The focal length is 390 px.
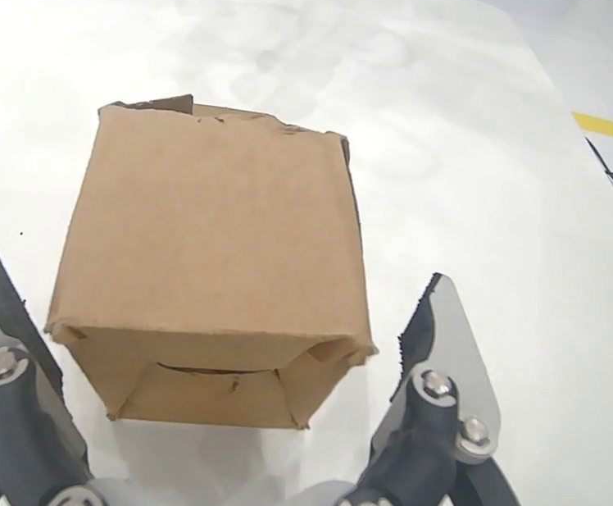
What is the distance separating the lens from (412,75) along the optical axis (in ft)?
1.116

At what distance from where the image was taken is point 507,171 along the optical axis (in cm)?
29.8

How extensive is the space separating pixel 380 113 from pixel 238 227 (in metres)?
0.235

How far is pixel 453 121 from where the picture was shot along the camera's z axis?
316mm

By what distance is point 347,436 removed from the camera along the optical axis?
161 mm

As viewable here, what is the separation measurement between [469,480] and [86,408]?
0.128 m

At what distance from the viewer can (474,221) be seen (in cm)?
25.8

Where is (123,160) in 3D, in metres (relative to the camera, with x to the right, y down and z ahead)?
(-0.050, -0.026, 0.100)

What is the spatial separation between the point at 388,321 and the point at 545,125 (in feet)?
0.829

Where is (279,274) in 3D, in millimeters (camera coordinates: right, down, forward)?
(-6, 5, 92)

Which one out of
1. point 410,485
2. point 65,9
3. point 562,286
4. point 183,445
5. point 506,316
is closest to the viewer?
point 410,485

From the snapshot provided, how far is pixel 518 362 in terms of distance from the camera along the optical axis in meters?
0.208

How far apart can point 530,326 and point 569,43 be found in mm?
2333

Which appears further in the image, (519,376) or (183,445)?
(519,376)

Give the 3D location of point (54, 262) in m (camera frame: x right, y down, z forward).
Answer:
(-0.117, 0.004, 0.164)

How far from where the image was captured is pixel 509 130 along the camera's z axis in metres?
0.331

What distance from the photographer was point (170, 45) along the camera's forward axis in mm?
283

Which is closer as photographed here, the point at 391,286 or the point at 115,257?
the point at 115,257

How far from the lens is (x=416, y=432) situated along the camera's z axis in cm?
8.1

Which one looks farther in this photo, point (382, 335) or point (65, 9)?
point (65, 9)

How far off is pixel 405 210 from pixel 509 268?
6.5 cm

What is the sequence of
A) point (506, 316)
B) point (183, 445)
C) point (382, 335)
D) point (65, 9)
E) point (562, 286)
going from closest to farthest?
point (183, 445) < point (382, 335) < point (506, 316) < point (562, 286) < point (65, 9)

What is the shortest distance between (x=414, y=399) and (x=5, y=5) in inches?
15.26
